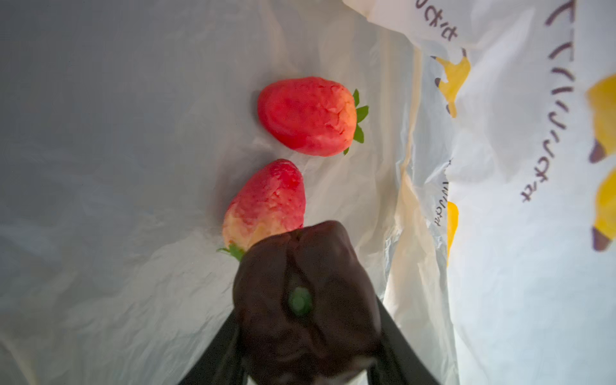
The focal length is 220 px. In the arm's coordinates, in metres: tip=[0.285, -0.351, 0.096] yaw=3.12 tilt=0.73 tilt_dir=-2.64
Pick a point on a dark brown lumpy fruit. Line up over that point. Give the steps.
Dark brown lumpy fruit: pixel (307, 299)
Where the gripper would land: (306, 310)
Error right in the image ≈ -0.012 m
Error up in the image ≈ 0.018 m
Image right, in the arm's axes = (cos(yaw), sin(yaw)) = (cos(3.12), sin(3.12)) = (-1.000, 0.022)
Image up, in the arm's axes = (-sin(yaw), cos(yaw)) = (-0.022, -1.000)
Move = error right × image right + error up × image up = -0.012 × (-1.000, 0.022) + 0.018 × (-0.022, -1.000) = (0.012, -0.018) m
Target = tip + move = (0.285, -0.351) + (0.012, -0.018) = (0.297, -0.369) m
Distance to move = √(0.012² + (-0.018)²) = 0.022 m
Lined up to begin with (within 0.02 m)? 0.022 ≥ 0.02, so no
